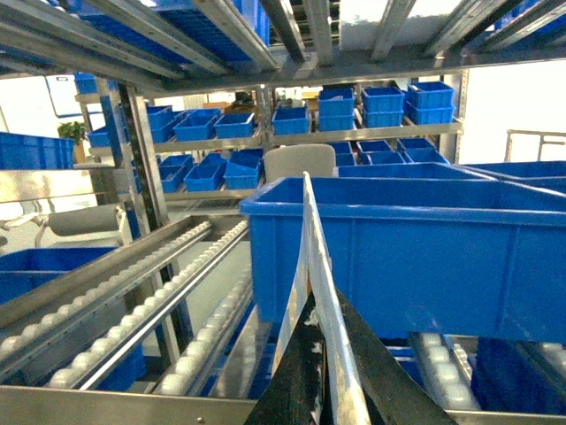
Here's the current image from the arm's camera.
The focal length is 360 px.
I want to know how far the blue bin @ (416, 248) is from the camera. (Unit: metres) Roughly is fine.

Around 0.45 metres

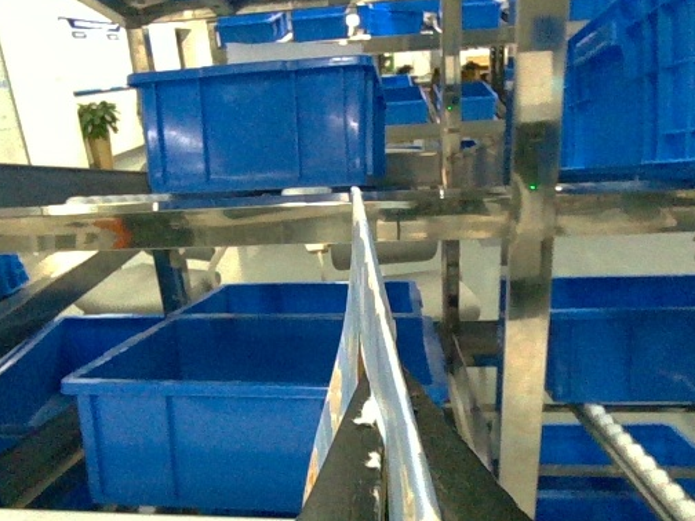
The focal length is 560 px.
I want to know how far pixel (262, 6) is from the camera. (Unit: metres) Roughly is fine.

Around 1.06 metres

